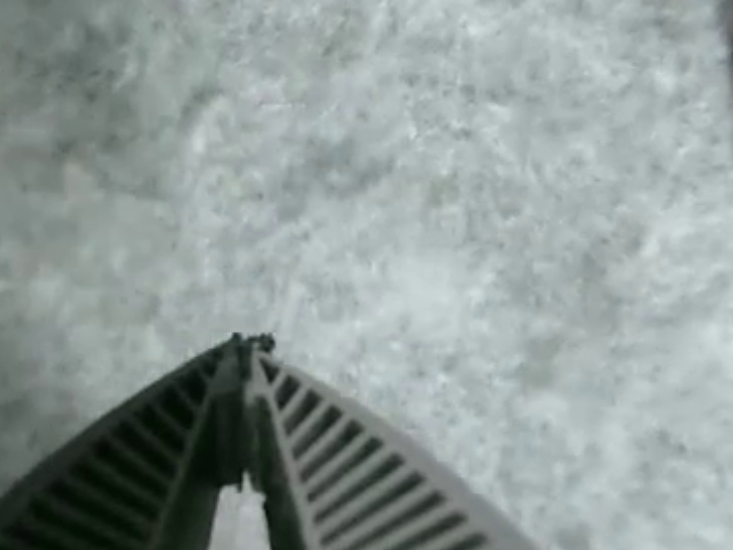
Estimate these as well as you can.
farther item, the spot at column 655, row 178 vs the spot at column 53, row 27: the spot at column 655, row 178
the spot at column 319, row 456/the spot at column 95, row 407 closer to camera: the spot at column 319, row 456
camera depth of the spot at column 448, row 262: 7.8 inches
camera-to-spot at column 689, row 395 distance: 8.3 inches
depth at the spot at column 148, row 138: 7.2 inches
